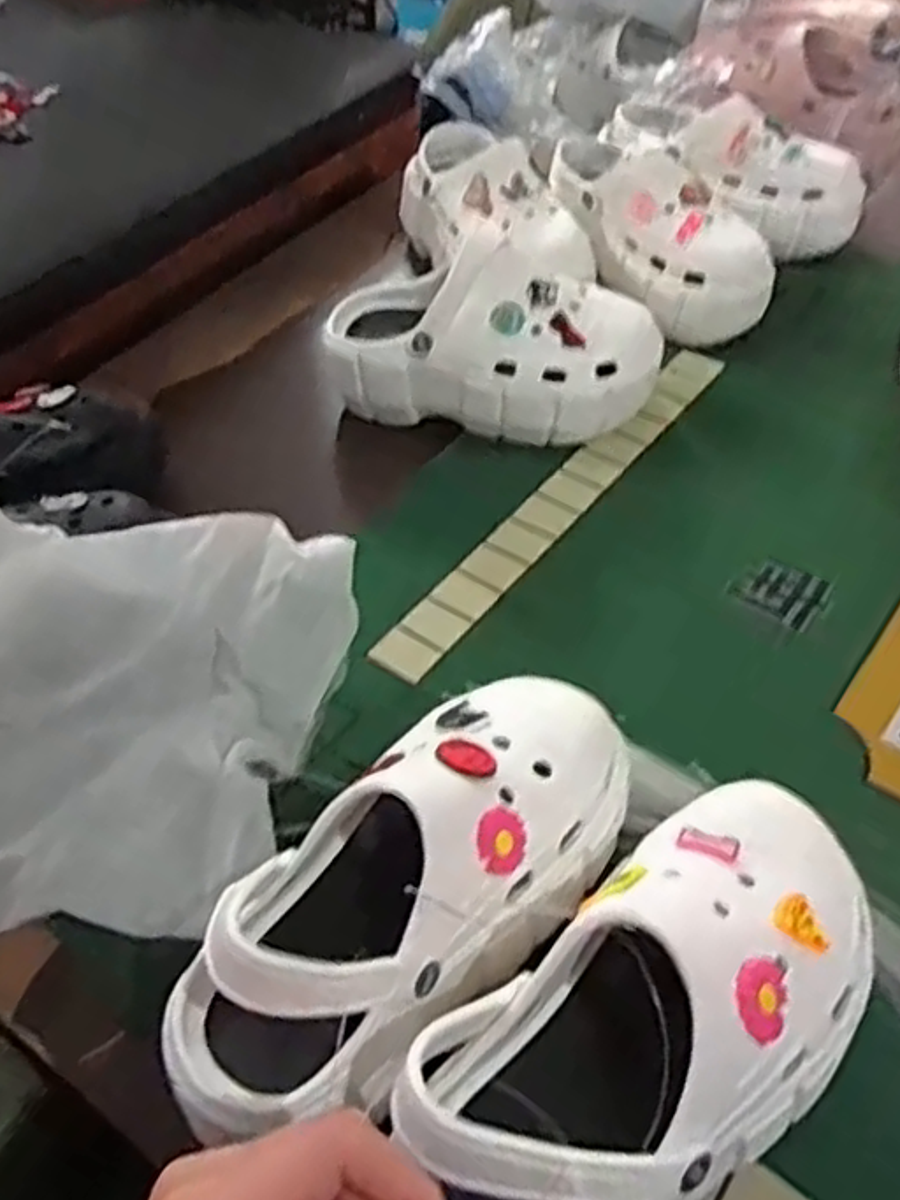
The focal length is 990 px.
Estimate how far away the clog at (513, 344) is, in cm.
74.6
